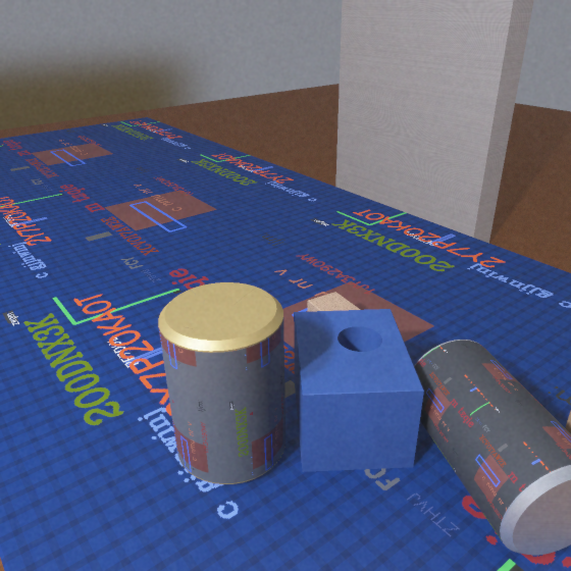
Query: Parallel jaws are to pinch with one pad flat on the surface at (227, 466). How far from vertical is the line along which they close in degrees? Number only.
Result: 90
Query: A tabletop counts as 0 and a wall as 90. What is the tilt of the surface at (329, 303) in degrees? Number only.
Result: 0
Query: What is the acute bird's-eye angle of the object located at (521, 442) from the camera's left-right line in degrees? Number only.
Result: 76
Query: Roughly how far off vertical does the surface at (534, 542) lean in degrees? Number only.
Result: 0
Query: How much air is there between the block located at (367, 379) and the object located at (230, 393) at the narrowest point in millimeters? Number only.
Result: 10
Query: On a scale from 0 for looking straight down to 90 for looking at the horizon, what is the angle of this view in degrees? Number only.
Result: 61
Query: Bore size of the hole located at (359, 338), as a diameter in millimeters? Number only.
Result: 31
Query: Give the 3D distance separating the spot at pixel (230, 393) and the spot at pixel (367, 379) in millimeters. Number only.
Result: 86
